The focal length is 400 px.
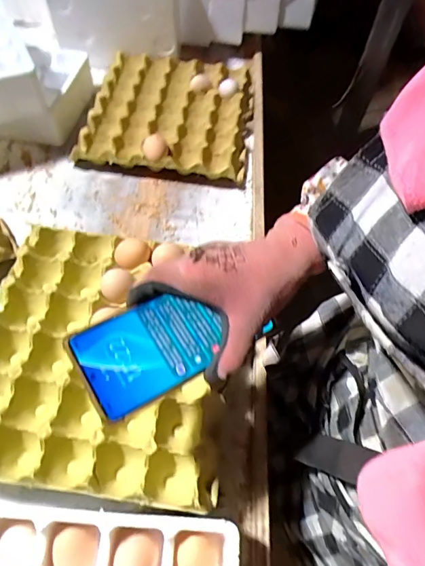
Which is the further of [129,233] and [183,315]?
[129,233]

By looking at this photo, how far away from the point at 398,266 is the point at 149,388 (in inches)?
7.49

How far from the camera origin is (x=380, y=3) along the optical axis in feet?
5.140

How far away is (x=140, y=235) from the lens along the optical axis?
0.628 m

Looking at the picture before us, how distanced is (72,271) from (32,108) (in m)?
0.329

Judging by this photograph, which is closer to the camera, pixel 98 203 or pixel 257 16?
pixel 98 203

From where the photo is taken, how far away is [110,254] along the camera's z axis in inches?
20.81

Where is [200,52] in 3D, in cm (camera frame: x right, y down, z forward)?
(-2.7, -53.1, 93.2)

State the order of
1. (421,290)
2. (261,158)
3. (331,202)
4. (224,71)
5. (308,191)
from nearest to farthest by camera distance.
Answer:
(421,290) → (331,202) → (308,191) → (261,158) → (224,71)

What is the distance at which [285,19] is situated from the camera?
2.849 ft

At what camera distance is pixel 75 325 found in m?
0.497

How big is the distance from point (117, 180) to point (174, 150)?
0.109 m

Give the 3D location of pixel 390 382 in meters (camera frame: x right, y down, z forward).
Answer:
(0.130, 0.073, 0.296)

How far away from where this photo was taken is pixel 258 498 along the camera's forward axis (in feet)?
1.445

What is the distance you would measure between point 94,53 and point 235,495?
893 mm

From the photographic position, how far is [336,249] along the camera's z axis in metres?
0.242

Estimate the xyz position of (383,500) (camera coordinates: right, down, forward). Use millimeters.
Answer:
(85, 108, 201)

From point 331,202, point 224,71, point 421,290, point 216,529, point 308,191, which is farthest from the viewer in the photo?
point 224,71

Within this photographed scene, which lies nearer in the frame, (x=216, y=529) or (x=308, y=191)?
(x=308, y=191)

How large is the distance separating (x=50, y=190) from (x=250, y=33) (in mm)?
611

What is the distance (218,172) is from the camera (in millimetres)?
677

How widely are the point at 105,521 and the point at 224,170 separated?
0.521 metres

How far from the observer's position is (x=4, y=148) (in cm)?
70.4
